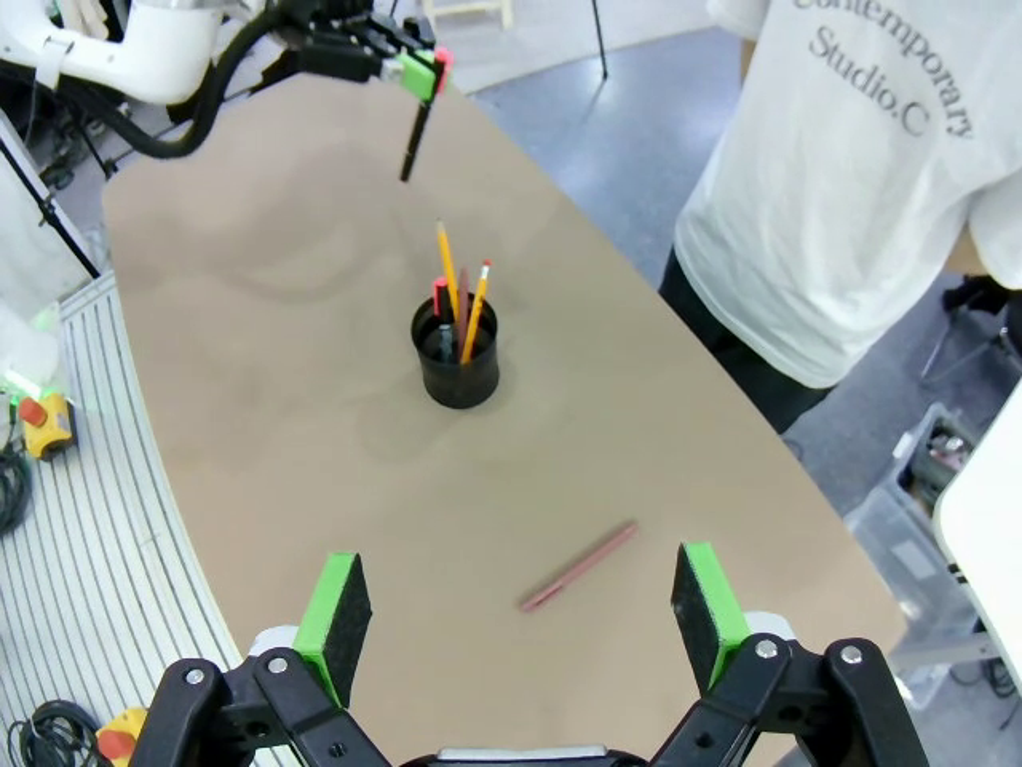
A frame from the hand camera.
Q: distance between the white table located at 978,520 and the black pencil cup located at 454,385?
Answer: Around 65.4 centimetres
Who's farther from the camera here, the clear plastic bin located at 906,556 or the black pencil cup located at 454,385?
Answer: The clear plastic bin
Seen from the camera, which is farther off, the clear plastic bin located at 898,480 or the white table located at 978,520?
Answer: The clear plastic bin
